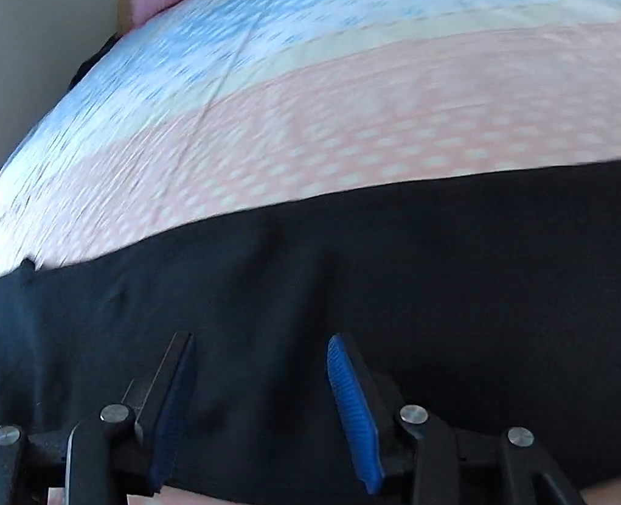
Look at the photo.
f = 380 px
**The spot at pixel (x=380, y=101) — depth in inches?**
10.4 in or so.

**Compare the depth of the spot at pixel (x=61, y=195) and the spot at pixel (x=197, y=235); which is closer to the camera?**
The spot at pixel (x=197, y=235), I think.

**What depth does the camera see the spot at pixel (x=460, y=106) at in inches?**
It's 9.0 in away.

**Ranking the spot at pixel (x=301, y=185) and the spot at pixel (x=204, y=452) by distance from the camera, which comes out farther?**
The spot at pixel (x=301, y=185) lies farther out.

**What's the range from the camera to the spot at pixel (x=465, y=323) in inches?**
Approximately 5.3 in.

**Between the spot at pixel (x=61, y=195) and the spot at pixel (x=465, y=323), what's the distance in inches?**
About 19.3 in.

